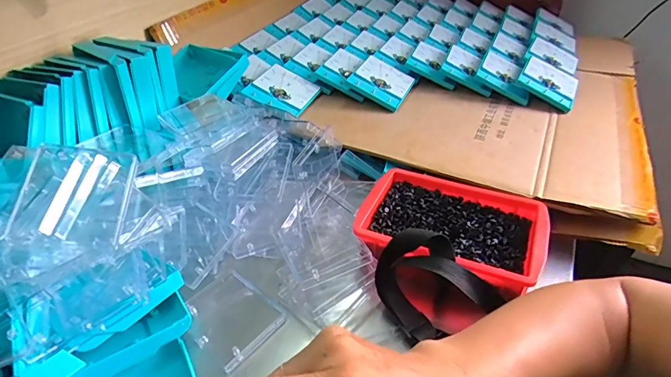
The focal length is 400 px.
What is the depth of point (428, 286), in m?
0.455
